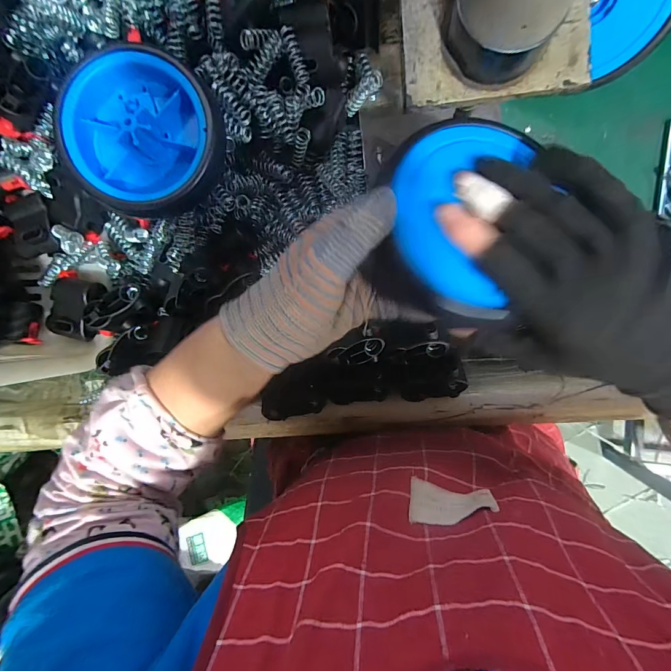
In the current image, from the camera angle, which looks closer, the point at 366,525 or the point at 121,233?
the point at 366,525

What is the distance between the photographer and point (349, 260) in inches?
7.40

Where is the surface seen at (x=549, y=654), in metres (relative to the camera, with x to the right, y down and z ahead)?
(0.091, 0.136, 0.149)

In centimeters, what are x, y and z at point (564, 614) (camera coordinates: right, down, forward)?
(11.1, 13.5, 16.9)

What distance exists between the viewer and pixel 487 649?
5.91 inches

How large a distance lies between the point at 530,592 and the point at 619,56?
422 millimetres

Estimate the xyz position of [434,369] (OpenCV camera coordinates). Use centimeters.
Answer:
(9.7, 3.3, 34.2)

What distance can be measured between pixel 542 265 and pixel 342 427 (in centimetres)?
25.8

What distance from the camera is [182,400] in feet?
0.760

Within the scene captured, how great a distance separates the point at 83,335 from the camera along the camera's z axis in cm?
36.7

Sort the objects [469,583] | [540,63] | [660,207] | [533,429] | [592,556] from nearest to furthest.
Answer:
[540,63] → [469,583] → [592,556] → [660,207] → [533,429]

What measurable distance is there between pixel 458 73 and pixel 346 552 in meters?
0.274

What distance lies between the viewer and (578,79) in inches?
6.49

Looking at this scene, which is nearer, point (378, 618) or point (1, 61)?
point (378, 618)

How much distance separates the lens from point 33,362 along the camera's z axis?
0.343m

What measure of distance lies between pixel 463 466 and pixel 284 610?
17.4 cm

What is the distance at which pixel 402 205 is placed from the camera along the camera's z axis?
0.199 m

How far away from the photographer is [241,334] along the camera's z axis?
0.671 ft

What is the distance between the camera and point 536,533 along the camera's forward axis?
221 mm

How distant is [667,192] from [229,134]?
0.429 metres

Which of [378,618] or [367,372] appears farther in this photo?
[367,372]

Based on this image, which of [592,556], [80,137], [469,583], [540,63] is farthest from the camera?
[80,137]

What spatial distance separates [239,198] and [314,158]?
0.092 metres
